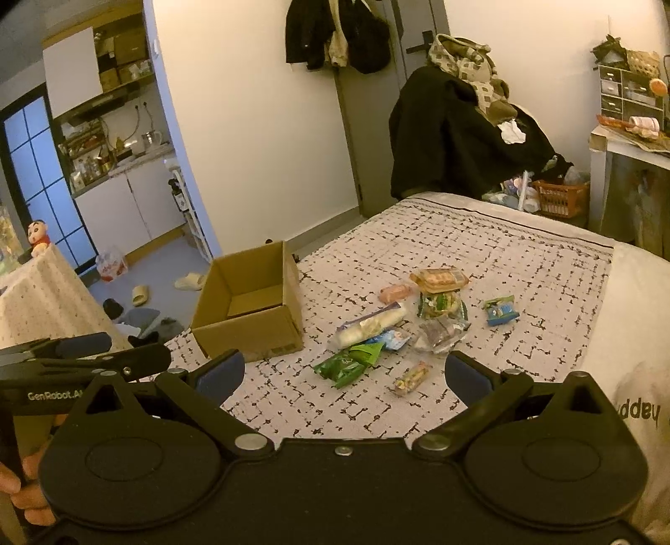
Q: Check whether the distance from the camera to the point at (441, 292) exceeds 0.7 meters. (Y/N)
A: N.
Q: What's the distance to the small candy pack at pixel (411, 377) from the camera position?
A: 0.365 meters or so.
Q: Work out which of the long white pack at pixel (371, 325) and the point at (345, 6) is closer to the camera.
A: The long white pack at pixel (371, 325) sits closer.
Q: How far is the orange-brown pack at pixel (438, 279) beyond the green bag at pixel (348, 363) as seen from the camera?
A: Around 0.096 meters, I think.
